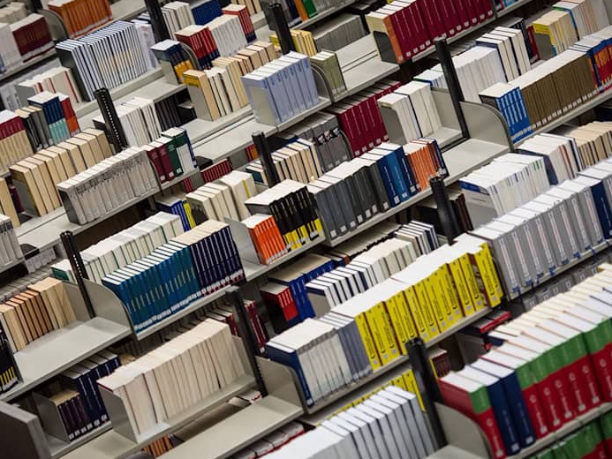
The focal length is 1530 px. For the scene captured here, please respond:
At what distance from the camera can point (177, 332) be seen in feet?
30.4

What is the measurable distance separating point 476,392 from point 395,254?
6.46 ft

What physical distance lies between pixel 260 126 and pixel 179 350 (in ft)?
8.75

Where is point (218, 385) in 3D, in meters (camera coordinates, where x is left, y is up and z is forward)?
(0.47, -0.84, 8.18)

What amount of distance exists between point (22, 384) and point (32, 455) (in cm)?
142

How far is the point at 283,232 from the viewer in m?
9.07

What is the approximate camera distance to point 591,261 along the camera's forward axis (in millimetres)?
8721

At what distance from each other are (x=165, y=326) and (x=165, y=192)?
151 cm

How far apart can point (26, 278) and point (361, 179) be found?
2.23m

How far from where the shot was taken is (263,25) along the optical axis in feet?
39.1

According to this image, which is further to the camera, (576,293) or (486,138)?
(486,138)

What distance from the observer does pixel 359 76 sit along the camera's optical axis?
10517 millimetres

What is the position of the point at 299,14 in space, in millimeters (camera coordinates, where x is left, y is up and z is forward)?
(47, 1618, 11488)

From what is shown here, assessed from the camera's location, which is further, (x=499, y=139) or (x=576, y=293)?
(x=499, y=139)

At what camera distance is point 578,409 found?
717 cm

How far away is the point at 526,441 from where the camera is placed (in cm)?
709

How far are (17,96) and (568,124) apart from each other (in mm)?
4169

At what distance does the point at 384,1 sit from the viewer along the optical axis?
11727mm

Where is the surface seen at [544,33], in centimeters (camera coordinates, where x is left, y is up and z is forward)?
(-161, 133, 1035)

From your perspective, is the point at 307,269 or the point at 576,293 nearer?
the point at 576,293

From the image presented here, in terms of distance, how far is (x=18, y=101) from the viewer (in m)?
11.7
